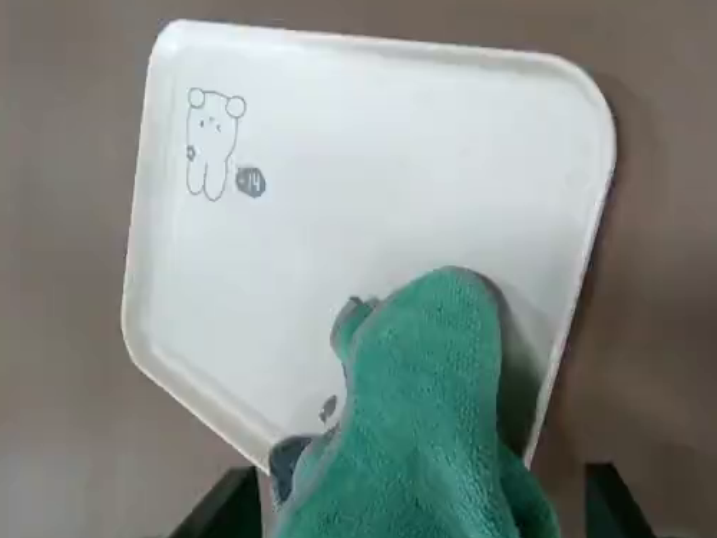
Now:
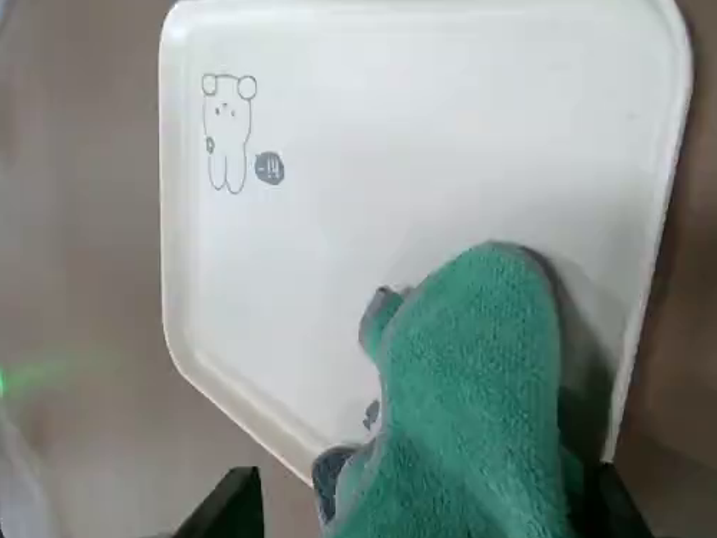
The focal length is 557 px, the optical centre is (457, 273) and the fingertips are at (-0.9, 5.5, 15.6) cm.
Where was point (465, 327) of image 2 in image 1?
[426, 334]
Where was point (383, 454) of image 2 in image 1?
[344, 438]
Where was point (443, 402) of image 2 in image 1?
[404, 393]
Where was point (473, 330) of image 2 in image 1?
[433, 337]
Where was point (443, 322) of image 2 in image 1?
[407, 328]
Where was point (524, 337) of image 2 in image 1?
[474, 345]
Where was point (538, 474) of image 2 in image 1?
[479, 448]
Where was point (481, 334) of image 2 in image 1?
[440, 340]
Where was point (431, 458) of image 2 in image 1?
[387, 439]
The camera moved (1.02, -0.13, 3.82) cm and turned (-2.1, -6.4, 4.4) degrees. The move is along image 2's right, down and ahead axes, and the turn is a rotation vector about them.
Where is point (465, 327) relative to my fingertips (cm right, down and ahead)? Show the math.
In image 1: (426, 334)
Lens distortion: small
Without the rotation = (426, 334) rotated by (2.1, 6.4, -4.4) degrees = (492, 313)
Shift in x = 492 - 465 = 27 px
Pixels from centre = 492 - 457 = 35 px
Depth = (focal length * move right - pixels from centre * move ahead) / shift = (557 * 1.02 - 35 * 3.82) / 27 = (568.14 - 133.7) / 27 = 434.44 / 27 = 16.1 cm
Right of the camera = (x - centre x) * depth / focal length = (465 - 457) * 16.1 / 557 = 0.2 cm
Down from the camera = (y - centre y) * depth / focal length = (327 - 273) * 16.1 / 557 = 1.6 cm
Offset = (right, down, depth) - fingertips = (0.2, 1.6, 16.1) - (-0.9, 5.5, 15.6) = (1.1, -3.9, 0.5) cm
Would the fingertips close on that exact spot? no
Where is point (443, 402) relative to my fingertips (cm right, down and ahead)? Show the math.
In image 1: (404, 393)
Lens distortion: small
Without the rotation = (404, 393) rotated by (2.1, 6.4, -4.4) degrees = (475, 373)
Shift in x = 475 - 443 = 32 px
Pixels from centre = 475 - 457 = 18 px
Depth = (focal length * move right - pixels from centre * move ahead) / shift = (557 * 1.02 - 18 * 3.82) / 32 = (568.14 - 68.76) / 32 = 499.38 / 32 = 15.6 cm
Right of the camera = (x - centre x) * depth / focal length = (443 - 457) * 15.6 / 557 = -0.4 cm
Down from the camera = (y - centre y) * depth / focal length = (402 - 273) * 15.6 / 557 = 3.6 cm
Offset = (right, down, depth) - fingertips = (-0.4, 3.6, 15.6) - (-0.9, 5.5, 15.6) = (0.5, -1.9, 0.0) cm
Would the fingertips close on that exact spot? no
